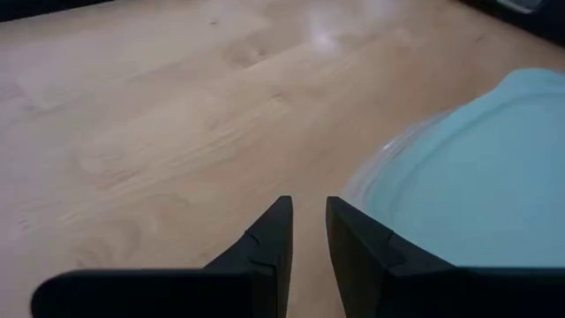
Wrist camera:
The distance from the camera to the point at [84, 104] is 20.6 centimetres.
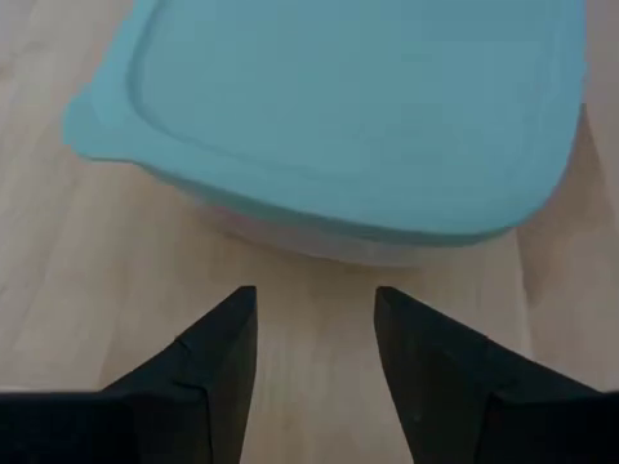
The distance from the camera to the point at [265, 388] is 16.8 centimetres.
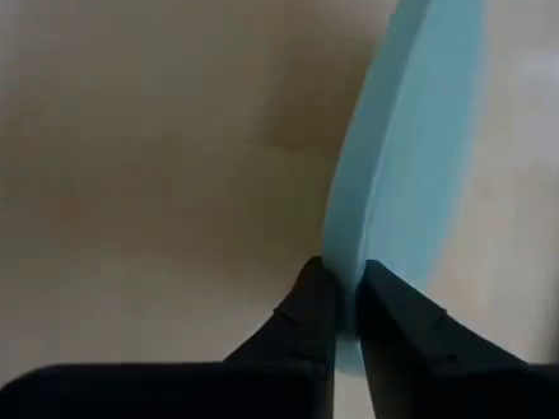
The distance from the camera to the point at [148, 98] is 14.7 centimetres.
